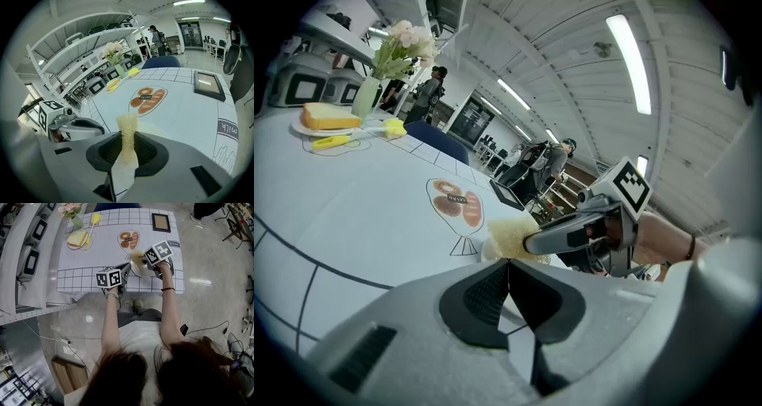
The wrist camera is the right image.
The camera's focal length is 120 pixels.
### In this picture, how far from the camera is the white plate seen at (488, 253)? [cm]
About 15.8 centimeters from the camera.

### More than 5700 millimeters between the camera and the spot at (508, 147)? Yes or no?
No

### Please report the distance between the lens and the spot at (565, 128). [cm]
Roughly 320.7 centimeters from the viewpoint.

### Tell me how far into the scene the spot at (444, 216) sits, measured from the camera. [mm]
Close to 170 millimeters.

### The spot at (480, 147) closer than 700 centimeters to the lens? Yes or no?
Yes

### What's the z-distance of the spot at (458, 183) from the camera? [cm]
The spot at (458, 183) sits about 29.2 centimeters away.

